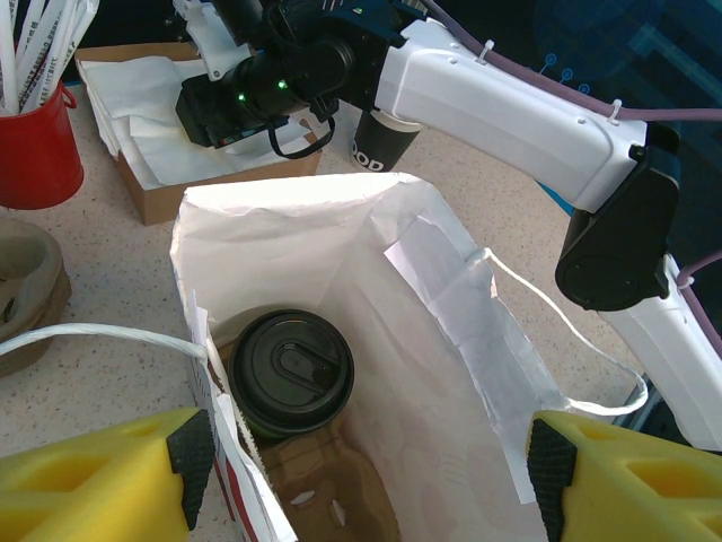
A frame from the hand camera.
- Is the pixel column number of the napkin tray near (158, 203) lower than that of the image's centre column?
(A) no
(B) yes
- B
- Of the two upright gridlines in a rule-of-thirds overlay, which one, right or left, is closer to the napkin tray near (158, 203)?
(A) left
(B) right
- A
